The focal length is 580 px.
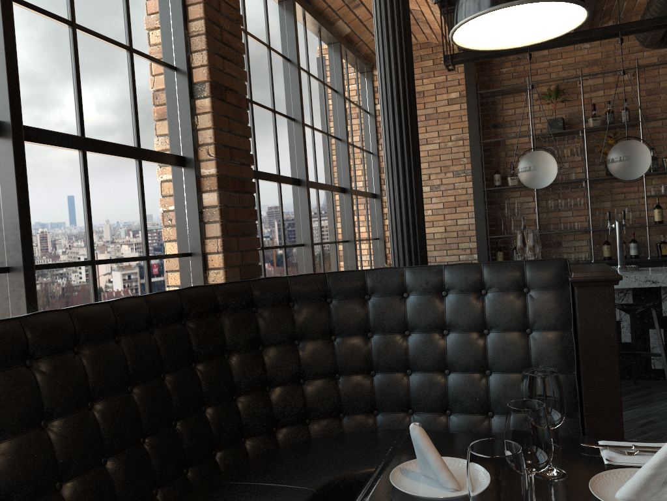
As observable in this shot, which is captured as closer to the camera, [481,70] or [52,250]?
[52,250]

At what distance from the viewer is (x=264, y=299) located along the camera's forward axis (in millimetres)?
2566

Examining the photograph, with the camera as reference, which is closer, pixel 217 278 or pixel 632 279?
pixel 217 278

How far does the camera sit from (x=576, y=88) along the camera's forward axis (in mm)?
6832

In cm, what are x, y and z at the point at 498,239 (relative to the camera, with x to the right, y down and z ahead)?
(206, -14, 720)

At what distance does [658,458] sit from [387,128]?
2239 mm

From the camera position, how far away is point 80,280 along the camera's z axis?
2.55 m

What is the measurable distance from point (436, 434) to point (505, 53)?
4446 millimetres

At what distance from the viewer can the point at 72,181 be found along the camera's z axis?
8.36 feet

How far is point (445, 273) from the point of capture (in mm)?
2621

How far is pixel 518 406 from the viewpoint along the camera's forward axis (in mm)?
1177

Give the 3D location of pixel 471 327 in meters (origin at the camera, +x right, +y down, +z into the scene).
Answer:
(0.60, 0.34, 2.54)

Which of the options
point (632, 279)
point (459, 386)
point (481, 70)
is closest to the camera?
point (459, 386)

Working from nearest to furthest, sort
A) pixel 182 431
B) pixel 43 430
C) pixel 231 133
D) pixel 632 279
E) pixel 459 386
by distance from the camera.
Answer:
1. pixel 43 430
2. pixel 182 431
3. pixel 459 386
4. pixel 231 133
5. pixel 632 279

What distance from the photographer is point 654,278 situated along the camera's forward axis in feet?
15.0

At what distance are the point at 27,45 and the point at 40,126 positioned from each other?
33 cm

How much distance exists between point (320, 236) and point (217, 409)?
320cm

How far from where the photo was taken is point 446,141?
6986 millimetres

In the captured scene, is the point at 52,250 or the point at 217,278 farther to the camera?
the point at 217,278

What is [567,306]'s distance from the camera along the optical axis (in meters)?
2.42

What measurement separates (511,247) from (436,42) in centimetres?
266

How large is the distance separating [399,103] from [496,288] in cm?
116

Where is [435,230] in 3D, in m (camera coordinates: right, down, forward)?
(1.25, -0.24, 7.05)
